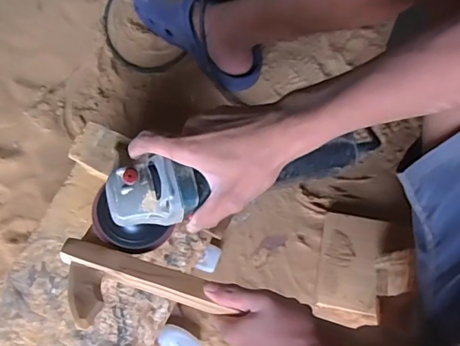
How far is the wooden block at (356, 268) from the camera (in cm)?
71.3
